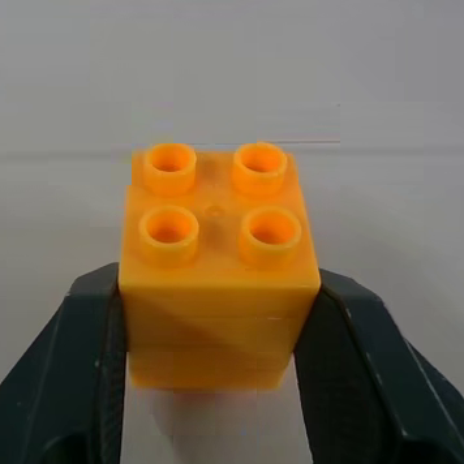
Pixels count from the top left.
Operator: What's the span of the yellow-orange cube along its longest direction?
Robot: ~45mm
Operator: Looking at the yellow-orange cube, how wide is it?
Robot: ~31mm
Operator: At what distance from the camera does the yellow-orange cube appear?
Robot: ~83mm
